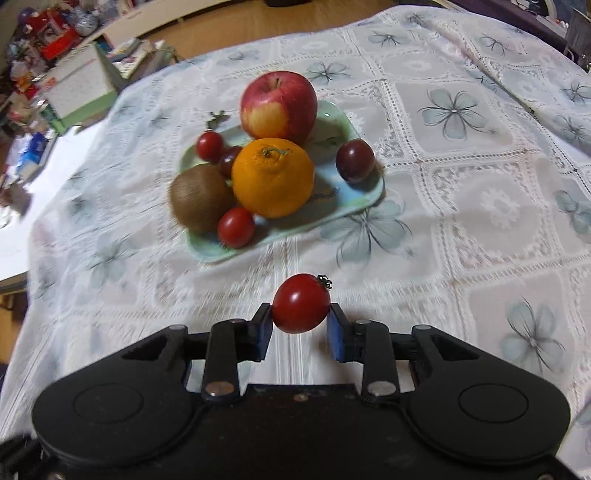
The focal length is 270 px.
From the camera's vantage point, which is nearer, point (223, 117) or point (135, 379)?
point (135, 379)

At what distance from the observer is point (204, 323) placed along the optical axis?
209 mm

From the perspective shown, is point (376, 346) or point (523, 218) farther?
point (523, 218)

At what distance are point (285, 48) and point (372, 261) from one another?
1.339 feet

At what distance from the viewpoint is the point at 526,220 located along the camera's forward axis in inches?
7.76

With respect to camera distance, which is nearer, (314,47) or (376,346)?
(376,346)

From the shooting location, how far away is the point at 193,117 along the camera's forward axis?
330mm

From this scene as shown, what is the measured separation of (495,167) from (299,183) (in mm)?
203

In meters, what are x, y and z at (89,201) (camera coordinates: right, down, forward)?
(-0.315, -0.064, 0.315)

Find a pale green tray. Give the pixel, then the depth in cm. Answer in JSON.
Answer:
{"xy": [354, 206], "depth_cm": 23.7}

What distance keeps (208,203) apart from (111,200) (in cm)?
18.6

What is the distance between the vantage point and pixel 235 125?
293mm

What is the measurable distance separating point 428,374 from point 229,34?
196.2 centimetres

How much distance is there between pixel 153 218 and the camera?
0.26m

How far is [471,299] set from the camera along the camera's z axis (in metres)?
0.18

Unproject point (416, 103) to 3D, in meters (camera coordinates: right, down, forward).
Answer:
(0.130, -0.159, 0.263)

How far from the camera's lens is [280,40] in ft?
1.38

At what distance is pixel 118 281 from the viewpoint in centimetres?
23.3

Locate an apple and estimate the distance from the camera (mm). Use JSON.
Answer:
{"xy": [279, 105], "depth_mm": 212}

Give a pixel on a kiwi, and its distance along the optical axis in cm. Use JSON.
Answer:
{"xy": [199, 201], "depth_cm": 22.1}
